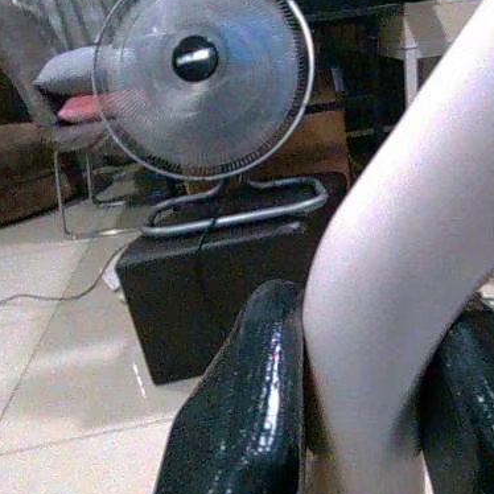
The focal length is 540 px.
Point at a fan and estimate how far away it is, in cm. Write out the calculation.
Position in the image: (204, 53)
Edges: (100, 112), (312, 75)
Apparent size = √((312 - 100)² + (112 - 75)²) = 215 px
True size ≈ 40.6 cm
Depth = focal length × true size / apparent size = 540 × 40.6 / 215 = 102.0 cm
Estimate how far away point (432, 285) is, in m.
0.068
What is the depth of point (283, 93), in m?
0.997
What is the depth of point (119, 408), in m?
1.032
